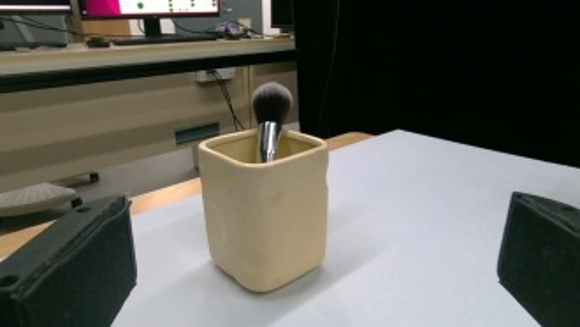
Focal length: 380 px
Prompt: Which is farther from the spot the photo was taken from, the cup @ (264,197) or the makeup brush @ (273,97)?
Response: makeup brush

